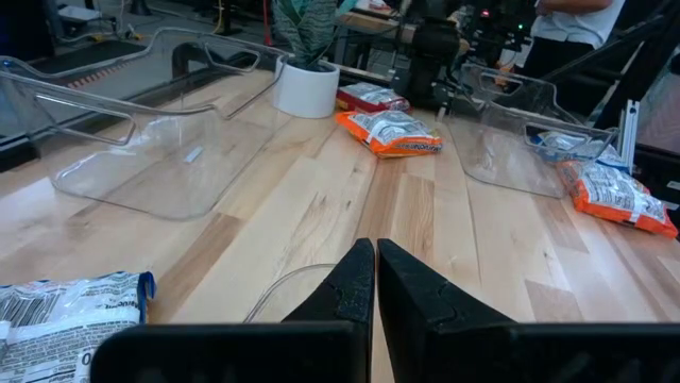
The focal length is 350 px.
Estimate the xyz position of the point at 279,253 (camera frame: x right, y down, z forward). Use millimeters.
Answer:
(-55, 52, 302)

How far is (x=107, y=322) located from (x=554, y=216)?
19.11 inches

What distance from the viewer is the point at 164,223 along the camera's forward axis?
0.306 m

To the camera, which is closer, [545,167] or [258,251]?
[258,251]

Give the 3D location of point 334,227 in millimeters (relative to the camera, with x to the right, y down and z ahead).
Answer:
(-9, 33, 346)

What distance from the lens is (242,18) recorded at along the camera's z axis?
4799mm

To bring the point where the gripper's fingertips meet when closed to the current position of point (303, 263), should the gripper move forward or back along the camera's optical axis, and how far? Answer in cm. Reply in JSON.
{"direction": "forward", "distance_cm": 18.8}

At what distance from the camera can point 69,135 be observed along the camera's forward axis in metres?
0.270

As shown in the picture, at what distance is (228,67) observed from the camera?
68.6 centimetres

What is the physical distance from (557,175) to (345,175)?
0.334m

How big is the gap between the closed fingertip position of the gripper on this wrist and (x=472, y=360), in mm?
65

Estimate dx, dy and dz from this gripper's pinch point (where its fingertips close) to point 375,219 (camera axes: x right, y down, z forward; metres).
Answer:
(0.025, 0.008, 0.260)

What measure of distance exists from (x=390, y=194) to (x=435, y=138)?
145 millimetres

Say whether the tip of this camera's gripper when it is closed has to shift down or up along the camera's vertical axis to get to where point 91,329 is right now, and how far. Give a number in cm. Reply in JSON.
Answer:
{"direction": "down", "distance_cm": 5.2}

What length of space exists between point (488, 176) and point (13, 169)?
0.562m

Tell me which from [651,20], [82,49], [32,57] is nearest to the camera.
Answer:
[651,20]

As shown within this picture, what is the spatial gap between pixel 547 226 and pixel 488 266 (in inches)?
5.66

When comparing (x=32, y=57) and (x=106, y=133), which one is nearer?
(x=106, y=133)

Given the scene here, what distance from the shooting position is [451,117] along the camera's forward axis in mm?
706

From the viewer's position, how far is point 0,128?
35.9 cm

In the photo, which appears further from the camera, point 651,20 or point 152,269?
point 651,20

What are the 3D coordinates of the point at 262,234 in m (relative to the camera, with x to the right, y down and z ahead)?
(-0.074, 0.037, 0.318)

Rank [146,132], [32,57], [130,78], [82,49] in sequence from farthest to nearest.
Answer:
[82,49]
[32,57]
[130,78]
[146,132]

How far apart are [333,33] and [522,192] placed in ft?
1.199

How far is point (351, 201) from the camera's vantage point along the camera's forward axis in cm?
39.1

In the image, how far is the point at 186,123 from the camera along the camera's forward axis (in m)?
0.254

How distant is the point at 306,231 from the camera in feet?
1.095
